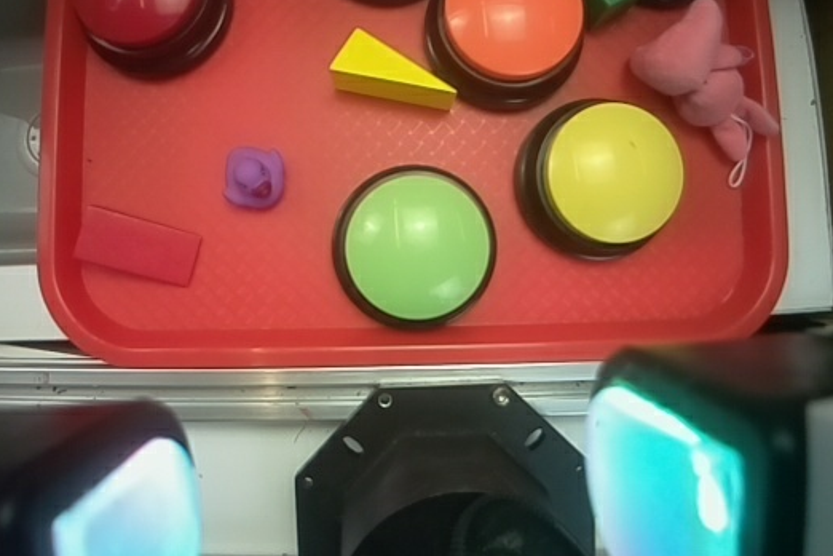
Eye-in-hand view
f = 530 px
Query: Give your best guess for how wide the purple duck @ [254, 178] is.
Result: Approximately 0.031 meters
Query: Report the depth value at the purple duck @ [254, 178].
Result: Approximately 0.264 meters
